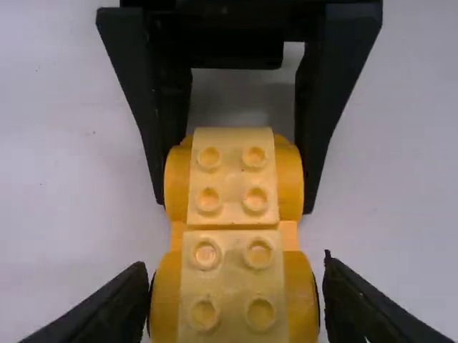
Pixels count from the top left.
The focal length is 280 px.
gap between jaw tips and the pale yellow block at (x=232, y=296) in inches? Reply in plain English.
=> The distance from the fingertips to the pale yellow block at (x=232, y=296) is 0.4 inches.
